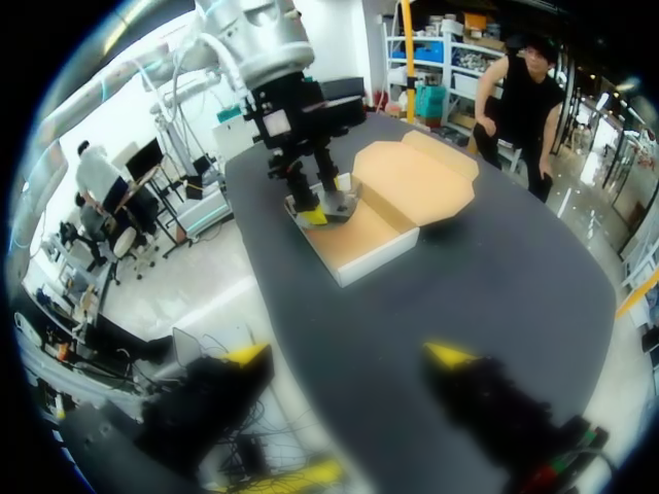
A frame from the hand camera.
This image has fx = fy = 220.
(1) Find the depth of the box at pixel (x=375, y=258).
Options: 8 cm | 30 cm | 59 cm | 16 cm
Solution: 30 cm
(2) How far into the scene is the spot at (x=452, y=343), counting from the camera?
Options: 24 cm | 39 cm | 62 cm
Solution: 24 cm
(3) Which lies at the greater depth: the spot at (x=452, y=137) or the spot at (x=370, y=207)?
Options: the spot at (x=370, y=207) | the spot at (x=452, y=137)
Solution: the spot at (x=452, y=137)
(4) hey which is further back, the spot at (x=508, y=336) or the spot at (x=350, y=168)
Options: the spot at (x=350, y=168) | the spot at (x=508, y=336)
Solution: the spot at (x=350, y=168)
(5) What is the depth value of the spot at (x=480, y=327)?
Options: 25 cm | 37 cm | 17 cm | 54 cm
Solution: 25 cm
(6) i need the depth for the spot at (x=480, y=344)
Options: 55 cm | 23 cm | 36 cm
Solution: 23 cm
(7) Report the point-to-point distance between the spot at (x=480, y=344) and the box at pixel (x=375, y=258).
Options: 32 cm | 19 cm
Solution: 19 cm
